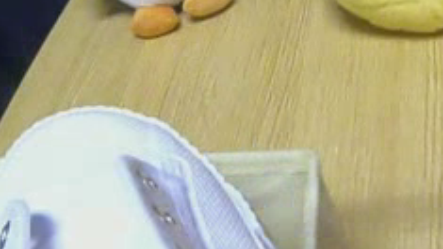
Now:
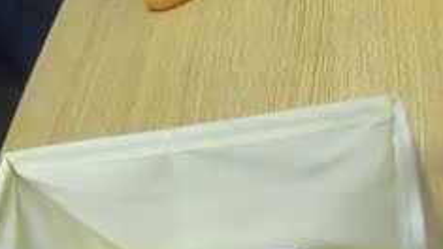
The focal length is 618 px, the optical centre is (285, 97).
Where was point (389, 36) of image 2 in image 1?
[350, 84]
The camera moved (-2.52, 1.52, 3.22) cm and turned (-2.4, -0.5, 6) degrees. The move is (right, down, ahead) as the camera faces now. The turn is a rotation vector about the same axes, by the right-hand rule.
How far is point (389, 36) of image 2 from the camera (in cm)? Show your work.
Same point in image 1: (350, 84)
Lens distortion: too large to triangulate
Depth ≈ 47.6 cm
